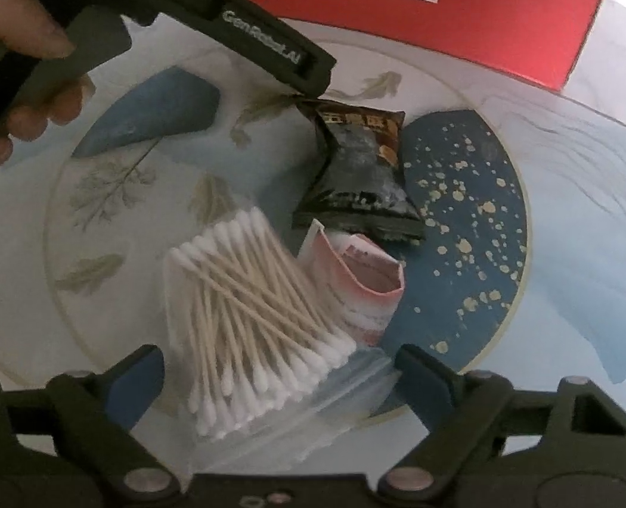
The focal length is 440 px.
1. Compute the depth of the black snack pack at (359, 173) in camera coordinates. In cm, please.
17.8 cm
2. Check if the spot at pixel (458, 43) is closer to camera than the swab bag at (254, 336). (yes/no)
No
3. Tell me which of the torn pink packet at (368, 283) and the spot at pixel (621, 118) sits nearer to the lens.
The torn pink packet at (368, 283)
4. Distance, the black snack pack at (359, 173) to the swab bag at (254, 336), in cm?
8.1 cm
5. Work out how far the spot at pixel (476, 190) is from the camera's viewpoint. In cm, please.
20.9 cm
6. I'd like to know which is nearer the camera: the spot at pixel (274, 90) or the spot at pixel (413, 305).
The spot at pixel (413, 305)
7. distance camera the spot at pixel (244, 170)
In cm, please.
21.2 cm
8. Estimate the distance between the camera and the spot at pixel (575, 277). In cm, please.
18.4 cm
